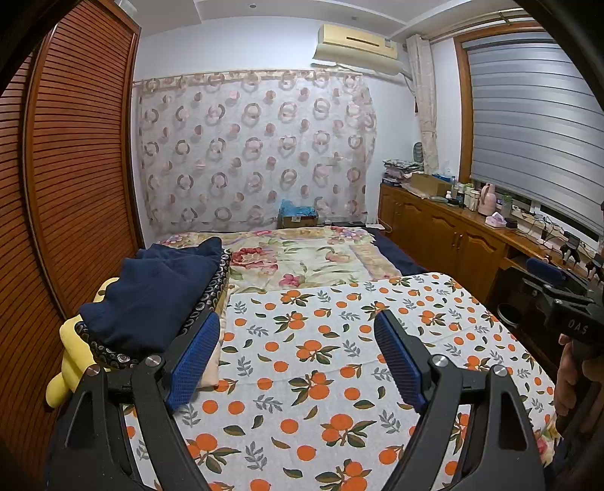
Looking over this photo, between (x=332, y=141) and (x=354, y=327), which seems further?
(x=332, y=141)

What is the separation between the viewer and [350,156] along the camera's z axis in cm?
196.7

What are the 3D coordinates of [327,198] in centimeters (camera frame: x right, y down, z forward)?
(28.5, -53.7, 209.5)

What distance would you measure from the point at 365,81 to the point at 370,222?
1428mm

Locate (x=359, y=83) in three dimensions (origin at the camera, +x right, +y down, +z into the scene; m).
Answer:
(0.588, -1.607, 1.675)

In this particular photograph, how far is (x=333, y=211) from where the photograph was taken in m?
2.144

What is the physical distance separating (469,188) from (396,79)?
4.306ft

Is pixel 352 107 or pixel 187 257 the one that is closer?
pixel 187 257

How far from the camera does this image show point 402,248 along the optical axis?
1.921m

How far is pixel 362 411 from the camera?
0.219m

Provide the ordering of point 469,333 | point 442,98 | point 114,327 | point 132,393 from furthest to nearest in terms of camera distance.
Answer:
1. point 442,98
2. point 469,333
3. point 114,327
4. point 132,393

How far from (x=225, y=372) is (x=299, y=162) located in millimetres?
1937

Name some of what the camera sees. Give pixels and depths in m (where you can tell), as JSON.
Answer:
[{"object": "floral blanket", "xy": [310, 257], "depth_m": 1.141}, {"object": "louvred wooden wardrobe", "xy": [76, 170]}, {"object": "orange-print sheet", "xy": [321, 340], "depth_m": 0.324}, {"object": "navy garment", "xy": [159, 294], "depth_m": 0.261}]

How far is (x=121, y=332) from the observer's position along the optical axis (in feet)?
0.657

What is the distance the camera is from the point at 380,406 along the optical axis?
0.728ft

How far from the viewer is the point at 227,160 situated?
1.810 meters

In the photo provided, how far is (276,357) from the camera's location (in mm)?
294

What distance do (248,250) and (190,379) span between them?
1137 mm
